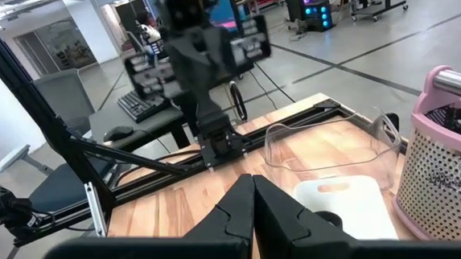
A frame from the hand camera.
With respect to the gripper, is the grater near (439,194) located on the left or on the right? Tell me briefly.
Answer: It's right for the grater near (439,194).
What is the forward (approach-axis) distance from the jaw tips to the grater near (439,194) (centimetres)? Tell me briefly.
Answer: About 21.0 cm.
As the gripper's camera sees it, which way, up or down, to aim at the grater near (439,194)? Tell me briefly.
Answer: Move the hand down.
